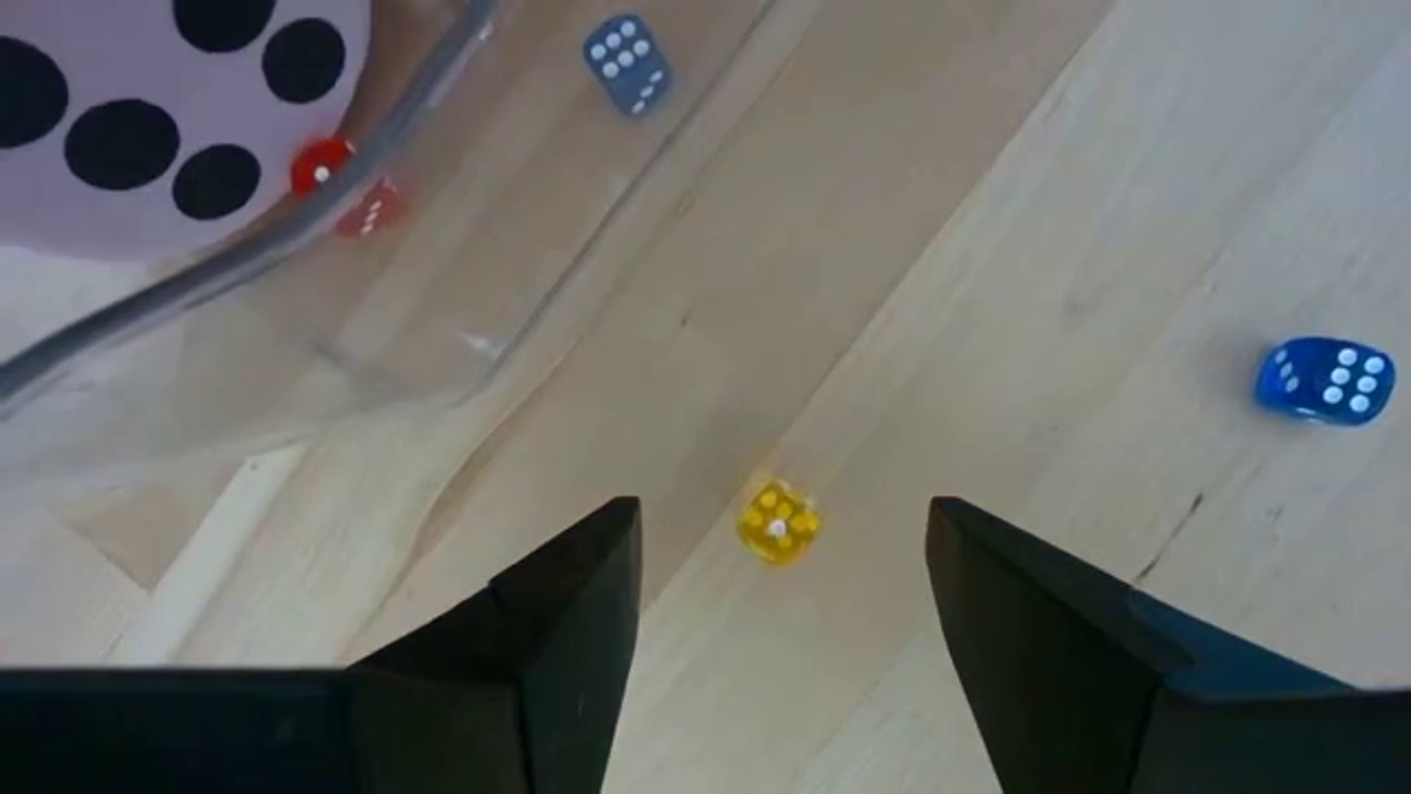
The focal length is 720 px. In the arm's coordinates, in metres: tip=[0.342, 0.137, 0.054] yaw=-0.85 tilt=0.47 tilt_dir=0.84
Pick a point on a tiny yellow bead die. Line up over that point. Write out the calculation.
Tiny yellow bead die: pixel (781, 521)
Going straight down, the gripper lands at: (773, 518)
Error right in the picture ≈ 0.001 m
Error up in the picture ≈ 0.000 m
Picture right, in the arm's axes = (cos(yaw), sin(yaw)) = (cos(-0.85), sin(-0.85)) = (0.660, -0.751)
Picture up, in the arm's axes = (-sin(yaw), cos(yaw)) = (0.751, 0.660)
Move = error right × picture right + error up × picture up = 0.001 × (0.660, -0.751) + 0.000 × (0.751, 0.660) = (0.001, -0.001) m
New position = tip + move = (0.342, 0.137) + (0.001, -0.001) = (0.343, 0.136) m
Distance to move = √(0.001² + (-0.001)²) = 0.001 m
Lined up already (within 0.02 m)? 0.001 < 0.02, so yes
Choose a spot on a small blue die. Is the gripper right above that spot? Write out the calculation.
Small blue die: pixel (1326, 382)
Going straight down, the gripper lands at: (773, 518)
Error right in the picture ≈ 0.101 m
Error up in the picture ≈ 0.026 m
Picture right, in the arm's axes = (cos(yaw), sin(yaw)) = (cos(-0.85), sin(-0.85)) = (0.660, -0.751)
Picture up, in the arm's axes = (-sin(yaw), cos(yaw)) = (0.751, 0.660)
Move = error right × picture right + error up × picture up = 0.101 × (0.660, -0.751) + 0.026 × (0.751, 0.660) = (0.086, -0.059) m
New position = tip + move = (0.342, 0.137) + (0.086, -0.059) = (0.428, 0.078) m
Distance to move = √(0.086² + (-0.059)²) = 0.104 m
Lined up (within 0.02 m)? 0.104 ≥ 0.02, so no
